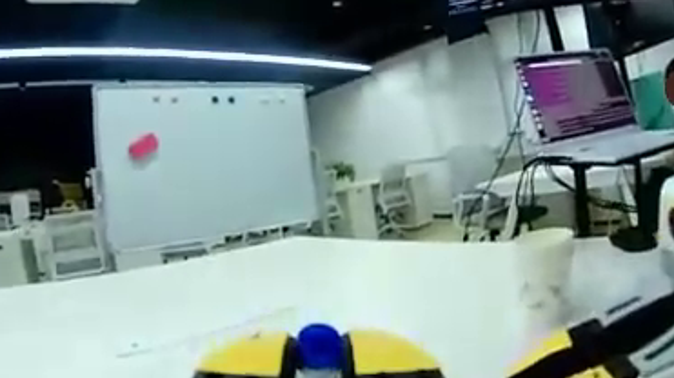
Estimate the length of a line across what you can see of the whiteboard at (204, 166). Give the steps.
Real span ≈ 58.0 cm
Edge pixels: (196, 86), (212, 238)
Span in the image = √((212 − 196)² + (238 − 86)²) = 153 px
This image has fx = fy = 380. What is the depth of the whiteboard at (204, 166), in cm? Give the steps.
Distance from the camera = focal length × real span ÷ span in the image = 380 × 58.0 ÷ 153 = 144.1 cm
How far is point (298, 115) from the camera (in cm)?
165.3
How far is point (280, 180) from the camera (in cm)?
155.9
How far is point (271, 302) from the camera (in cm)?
61.3
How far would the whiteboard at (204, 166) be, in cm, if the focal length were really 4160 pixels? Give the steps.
Distance from the camera = focal length × real span ÷ span in the image = 4160 × 58.0 ÷ 153 = 1577.0 cm
